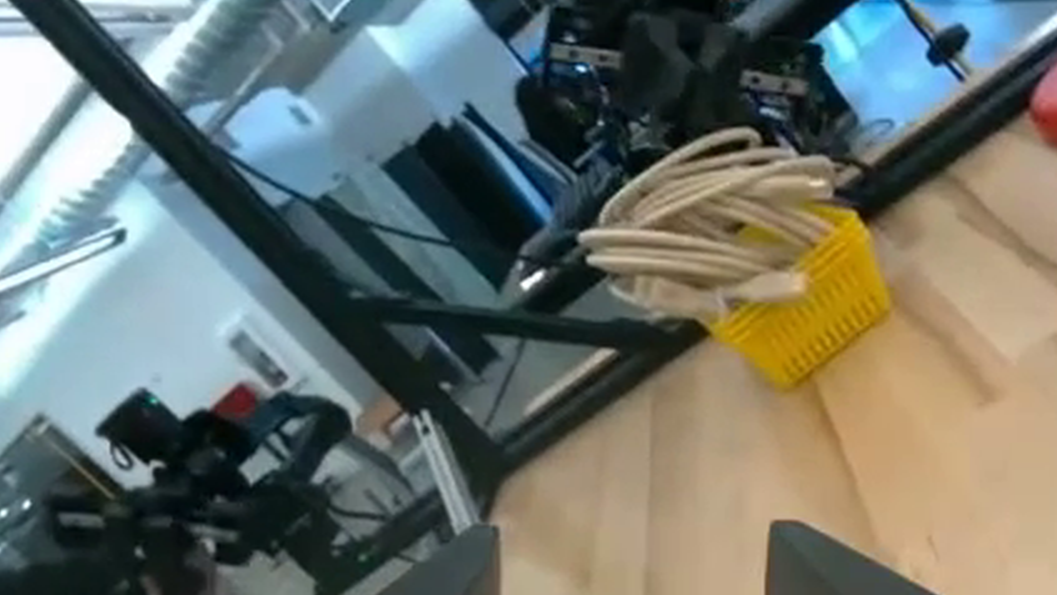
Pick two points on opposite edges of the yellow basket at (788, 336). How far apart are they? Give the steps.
Physical size ≈ 10.4 cm
Edges: (755, 366), (868, 242)
Size in the image = √((868 − 755)² + (366 − 242)²) = 168 px
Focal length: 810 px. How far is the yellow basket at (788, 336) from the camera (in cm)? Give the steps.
Distance = focal length × physical size / size in the image = 810 × 10.4 / 168 = 50.1 cm
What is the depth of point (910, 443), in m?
0.41
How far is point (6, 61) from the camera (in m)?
4.04
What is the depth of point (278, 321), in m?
5.03
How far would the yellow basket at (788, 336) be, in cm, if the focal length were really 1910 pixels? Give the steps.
Distance = focal length × physical size / size in the image = 1910 × 10.4 / 168 = 118.2 cm
